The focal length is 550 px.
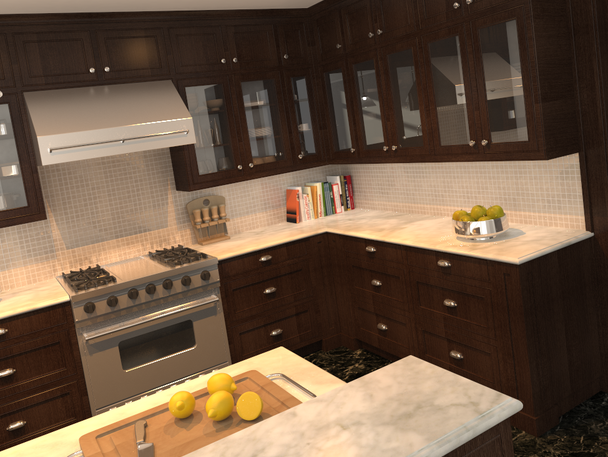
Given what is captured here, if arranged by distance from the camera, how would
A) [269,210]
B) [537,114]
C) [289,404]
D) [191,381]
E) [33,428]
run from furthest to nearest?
[269,210] > [33,428] > [537,114] > [191,381] > [289,404]

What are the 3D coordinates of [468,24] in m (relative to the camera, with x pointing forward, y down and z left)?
(2.98, -1.13, -0.91)

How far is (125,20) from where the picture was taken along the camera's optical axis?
11.6 feet

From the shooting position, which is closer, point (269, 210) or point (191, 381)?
point (191, 381)

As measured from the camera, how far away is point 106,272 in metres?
3.56

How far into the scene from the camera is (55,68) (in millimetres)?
3364

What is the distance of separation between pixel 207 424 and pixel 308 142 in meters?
3.07

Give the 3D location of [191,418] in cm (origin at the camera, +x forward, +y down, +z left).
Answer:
(159, 53, 31)

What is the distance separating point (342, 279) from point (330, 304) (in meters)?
0.24

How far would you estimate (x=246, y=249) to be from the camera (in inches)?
150

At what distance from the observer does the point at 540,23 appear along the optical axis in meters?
2.68

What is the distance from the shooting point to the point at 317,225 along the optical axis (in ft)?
14.0

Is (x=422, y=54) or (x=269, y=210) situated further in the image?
(x=269, y=210)

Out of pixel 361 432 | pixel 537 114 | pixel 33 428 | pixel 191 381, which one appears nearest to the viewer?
pixel 361 432

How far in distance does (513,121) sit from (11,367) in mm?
3058

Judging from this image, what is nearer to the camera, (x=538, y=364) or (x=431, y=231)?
(x=538, y=364)

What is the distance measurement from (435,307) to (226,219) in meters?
1.72

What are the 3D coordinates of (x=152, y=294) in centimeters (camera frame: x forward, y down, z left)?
(345, 41, 94)

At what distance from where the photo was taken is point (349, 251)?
12.9ft

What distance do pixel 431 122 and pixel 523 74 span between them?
2.37 ft

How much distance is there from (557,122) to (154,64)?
8.36 ft

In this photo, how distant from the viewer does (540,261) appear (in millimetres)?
2792

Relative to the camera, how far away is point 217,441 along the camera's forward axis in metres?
1.14
